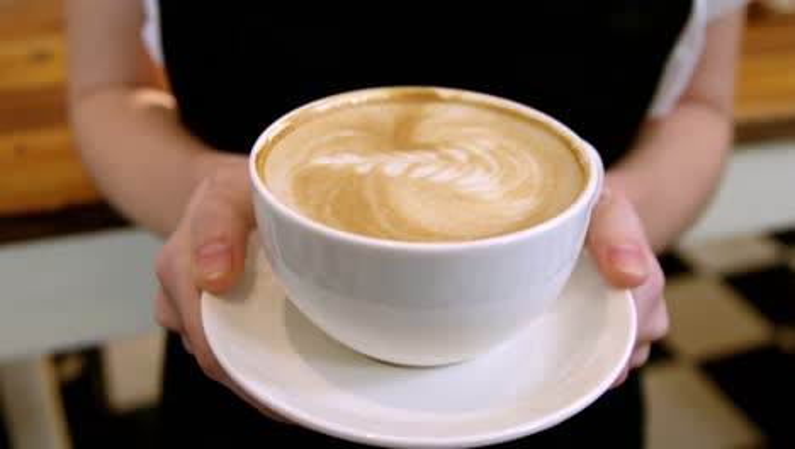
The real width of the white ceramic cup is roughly 99 millimeters.
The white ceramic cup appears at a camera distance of 378 millimeters.
